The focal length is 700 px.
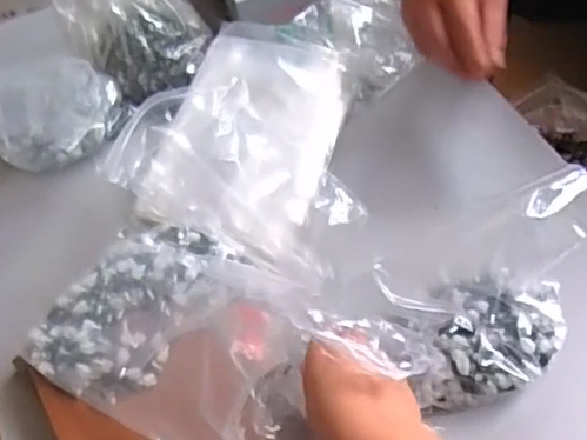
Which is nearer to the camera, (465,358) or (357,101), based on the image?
(465,358)

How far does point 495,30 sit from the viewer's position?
660 mm

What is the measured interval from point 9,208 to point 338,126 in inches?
13.72

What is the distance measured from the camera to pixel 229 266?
24.84 inches

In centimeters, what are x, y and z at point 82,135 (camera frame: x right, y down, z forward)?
(-22.4, -8.9, 74.7)

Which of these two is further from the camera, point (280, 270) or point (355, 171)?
point (355, 171)

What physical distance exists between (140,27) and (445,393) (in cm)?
50.2

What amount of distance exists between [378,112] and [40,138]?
14.12 inches

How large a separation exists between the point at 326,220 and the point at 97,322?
0.216 m

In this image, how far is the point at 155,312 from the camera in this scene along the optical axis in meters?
0.610

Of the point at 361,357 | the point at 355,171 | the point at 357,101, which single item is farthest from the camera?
the point at 357,101

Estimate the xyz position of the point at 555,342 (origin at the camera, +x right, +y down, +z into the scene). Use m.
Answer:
(0.212, 0.099, 0.565)

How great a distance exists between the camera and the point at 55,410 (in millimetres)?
568

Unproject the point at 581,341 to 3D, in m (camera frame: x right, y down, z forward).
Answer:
(0.252, 0.107, 0.614)

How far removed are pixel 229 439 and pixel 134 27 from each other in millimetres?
479

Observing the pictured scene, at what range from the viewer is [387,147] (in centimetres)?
73.2

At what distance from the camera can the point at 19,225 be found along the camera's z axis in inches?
27.95

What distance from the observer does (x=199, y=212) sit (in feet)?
2.245

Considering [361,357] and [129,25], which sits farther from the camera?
[129,25]

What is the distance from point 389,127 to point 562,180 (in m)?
0.256

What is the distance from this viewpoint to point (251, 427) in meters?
0.534

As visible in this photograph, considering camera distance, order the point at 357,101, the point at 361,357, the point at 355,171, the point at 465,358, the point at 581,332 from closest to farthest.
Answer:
the point at 361,357 → the point at 465,358 → the point at 581,332 → the point at 355,171 → the point at 357,101

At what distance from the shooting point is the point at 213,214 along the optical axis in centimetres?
68.6
